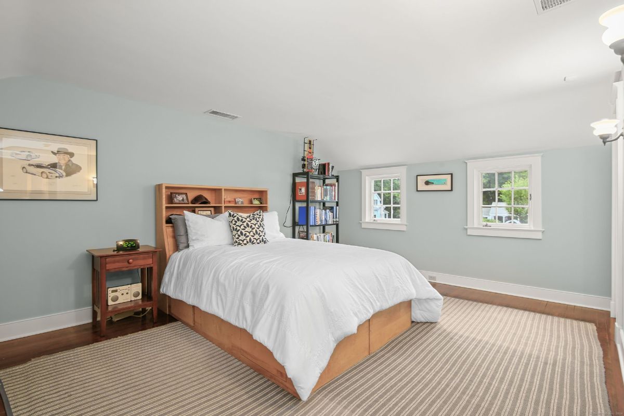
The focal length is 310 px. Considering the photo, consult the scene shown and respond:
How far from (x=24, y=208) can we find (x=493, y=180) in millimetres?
5394

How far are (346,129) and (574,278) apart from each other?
11.1 feet

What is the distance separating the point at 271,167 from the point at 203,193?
1245 millimetres

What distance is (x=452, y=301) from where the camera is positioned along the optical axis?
3.80m

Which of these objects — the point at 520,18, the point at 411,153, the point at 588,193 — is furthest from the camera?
the point at 411,153

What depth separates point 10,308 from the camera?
9.00ft

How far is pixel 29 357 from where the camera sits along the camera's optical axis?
240 centimetres

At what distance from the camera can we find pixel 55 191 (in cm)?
297

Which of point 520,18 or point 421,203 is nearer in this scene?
point 520,18

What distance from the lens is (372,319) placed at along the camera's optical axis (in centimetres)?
246

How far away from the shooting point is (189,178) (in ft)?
13.0

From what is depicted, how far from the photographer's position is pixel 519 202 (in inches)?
162

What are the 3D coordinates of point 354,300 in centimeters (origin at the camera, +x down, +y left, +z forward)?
(66, -30, 219)

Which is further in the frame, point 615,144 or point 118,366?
point 615,144

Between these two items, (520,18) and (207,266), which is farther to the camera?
(207,266)

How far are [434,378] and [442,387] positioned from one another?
10cm

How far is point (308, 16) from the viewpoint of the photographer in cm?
191

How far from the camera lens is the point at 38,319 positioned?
2.87 m

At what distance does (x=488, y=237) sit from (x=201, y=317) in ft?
12.4

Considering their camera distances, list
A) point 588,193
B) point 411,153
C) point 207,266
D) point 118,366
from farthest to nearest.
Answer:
point 411,153, point 588,193, point 207,266, point 118,366

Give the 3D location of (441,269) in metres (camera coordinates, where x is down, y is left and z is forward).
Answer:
(0.94, -1.98, 4.73)

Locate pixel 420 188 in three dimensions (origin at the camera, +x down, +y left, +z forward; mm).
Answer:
(-309, -1727, 4902)

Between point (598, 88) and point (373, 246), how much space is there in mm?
3547
